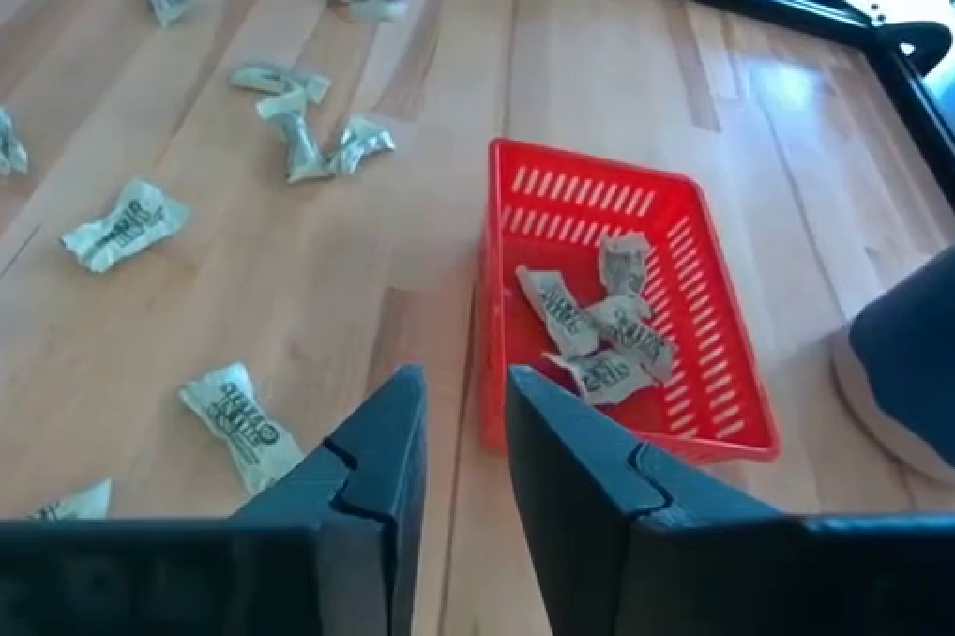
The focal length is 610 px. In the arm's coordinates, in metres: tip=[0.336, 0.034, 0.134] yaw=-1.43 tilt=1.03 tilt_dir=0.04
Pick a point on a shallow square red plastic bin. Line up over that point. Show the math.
Shallow square red plastic bin: at (571, 197)
Where the gripper would land: (387, 585)
Error right in the picture ~ 0.086 m
Error up in the picture ~ 0.181 m
Picture right, in the arm's axes = (cos(yaw), sin(yaw)) = (cos(-1.43), sin(-1.43)) = (0.140, -0.990)
Picture up, in the arm's axes = (-sin(yaw), cos(yaw)) = (0.990, 0.140)
Move = error right * picture right + error up * picture up = 0.086 * (0.140, -0.990) + 0.181 * (0.990, 0.140) = (0.191, -0.060) m
Target = tip + move = (0.336, 0.034) + (0.191, -0.060) = (0.527, -0.026) m
Distance to move = sqrt(0.191**2 + (-0.060)**2) = 0.200 m
Lined up before moving (within 0.02 m)? 0.200 >= 0.02, so no
